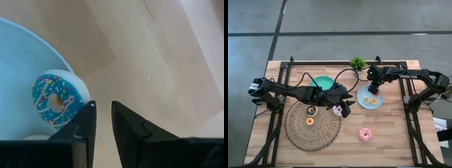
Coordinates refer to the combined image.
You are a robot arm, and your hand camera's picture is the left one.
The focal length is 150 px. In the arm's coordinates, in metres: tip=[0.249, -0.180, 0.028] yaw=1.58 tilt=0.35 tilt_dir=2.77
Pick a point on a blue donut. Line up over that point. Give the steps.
Blue donut: pixel (56, 102)
Spot straight below the gripper: (97, 100)
Error right in the picture ~ -0.036 m
Error up in the picture ~ 0.004 m
Picture right, in the arm's axes = (cos(yaw), sin(yaw)) = (cos(1.58), sin(1.58)) = (-0.009, 1.000)
Picture up, in the arm's axes = (-sin(yaw), cos(yaw)) = (-1.000, -0.009)
Move = error right * picture right + error up * picture up = -0.036 * (-0.009, 1.000) + 0.004 * (-1.000, -0.009) = (-0.004, -0.036) m
Target = tip + move = (0.249, -0.180) + (-0.004, -0.036) = (0.245, -0.216) m
Length of the move = sqrt((-0.004)**2 + (-0.036)**2) = 0.036 m
Already lined up (within 0.02 m)? 0.036 >= 0.02, so no
